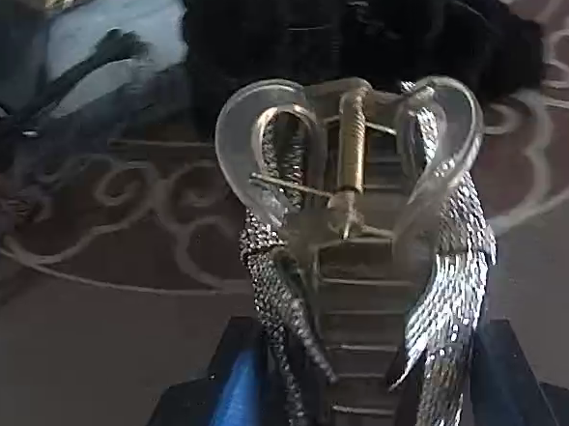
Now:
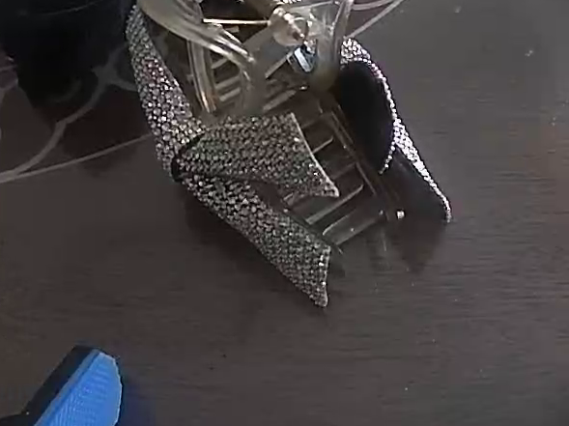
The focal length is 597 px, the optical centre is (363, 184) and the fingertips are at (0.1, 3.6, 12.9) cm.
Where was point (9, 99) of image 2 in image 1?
[227, 182]
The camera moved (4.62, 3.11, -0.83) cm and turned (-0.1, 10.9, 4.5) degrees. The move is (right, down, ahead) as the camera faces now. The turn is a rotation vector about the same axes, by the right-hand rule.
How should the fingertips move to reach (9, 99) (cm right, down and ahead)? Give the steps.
Same point in image 1: (227, 182)
Lens distortion: too large to triangulate
Estimated depth ≈ 16.5 cm
Right of the camera ≈ -11.3 cm
Down from the camera ≈ -2.7 cm
From the fingertips = (right, down, depth) − fingertips = (-11.3, -2.7, 16.5) − (0.1, 3.6, 12.9) = (-11.4, -6.3, 3.6) cm
Would the fingertips close on that exact spot? no
